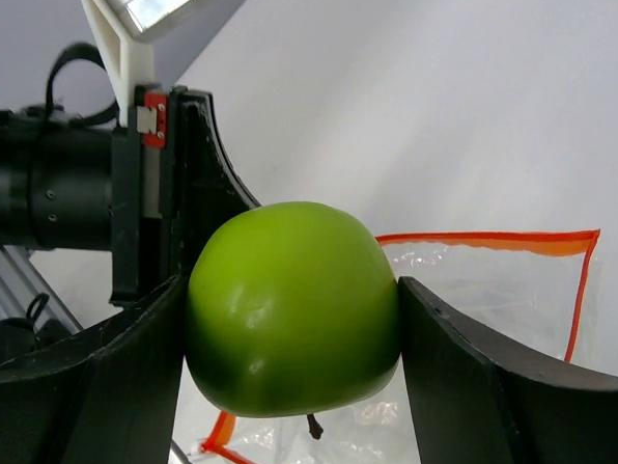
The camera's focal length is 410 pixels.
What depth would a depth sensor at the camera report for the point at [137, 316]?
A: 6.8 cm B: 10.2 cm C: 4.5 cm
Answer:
B: 10.2 cm
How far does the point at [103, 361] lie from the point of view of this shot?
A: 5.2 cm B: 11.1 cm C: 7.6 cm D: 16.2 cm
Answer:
C: 7.6 cm
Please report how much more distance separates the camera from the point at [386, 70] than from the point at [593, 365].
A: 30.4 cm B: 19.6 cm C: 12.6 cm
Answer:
B: 19.6 cm
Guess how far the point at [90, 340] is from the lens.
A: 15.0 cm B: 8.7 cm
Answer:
B: 8.7 cm
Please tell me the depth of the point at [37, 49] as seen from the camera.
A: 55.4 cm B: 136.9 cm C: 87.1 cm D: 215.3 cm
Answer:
A: 55.4 cm
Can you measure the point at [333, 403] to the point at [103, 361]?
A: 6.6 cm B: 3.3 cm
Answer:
A: 6.6 cm
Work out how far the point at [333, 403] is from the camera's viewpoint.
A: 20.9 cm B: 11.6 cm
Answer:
B: 11.6 cm
